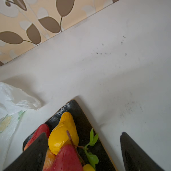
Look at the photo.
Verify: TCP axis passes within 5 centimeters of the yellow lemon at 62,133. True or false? False.
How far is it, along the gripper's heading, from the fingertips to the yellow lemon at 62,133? 7.1 centimeters.
